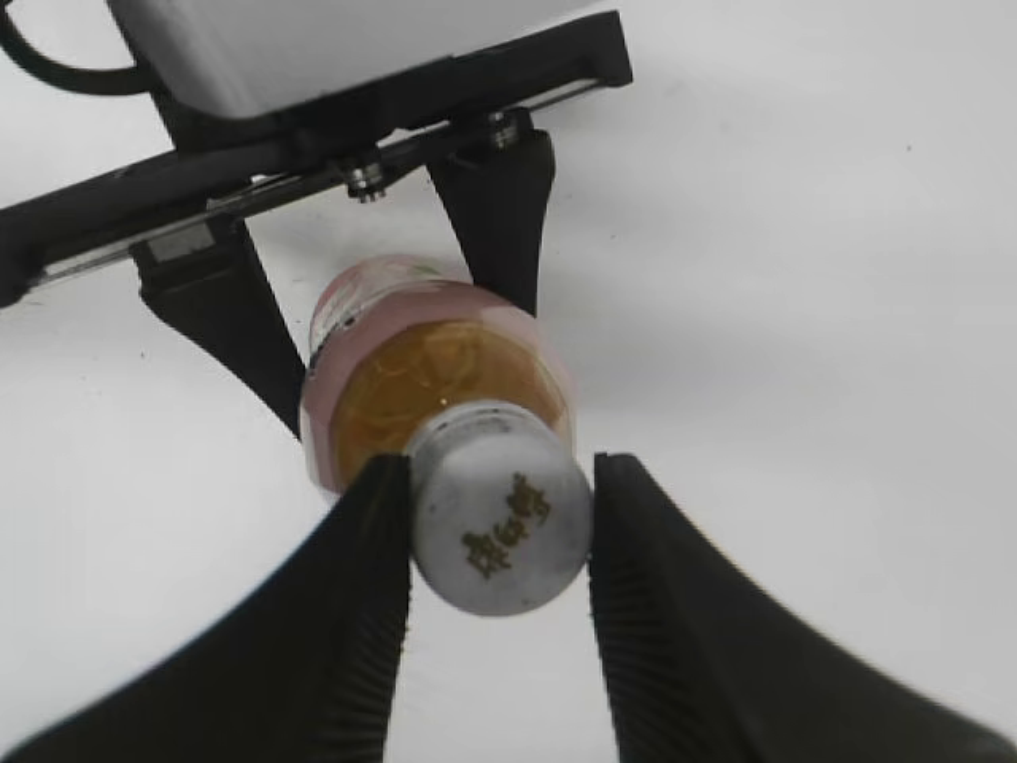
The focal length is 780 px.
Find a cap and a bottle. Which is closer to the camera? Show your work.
Cap: at (502, 496), depth: about 11.7 cm
Bottle: at (433, 372), depth: about 15.5 cm
Comparison: 11.7 < 15.5
Closer: cap
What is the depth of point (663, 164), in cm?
34.3
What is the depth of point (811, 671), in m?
0.067
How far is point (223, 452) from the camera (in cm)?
32.1
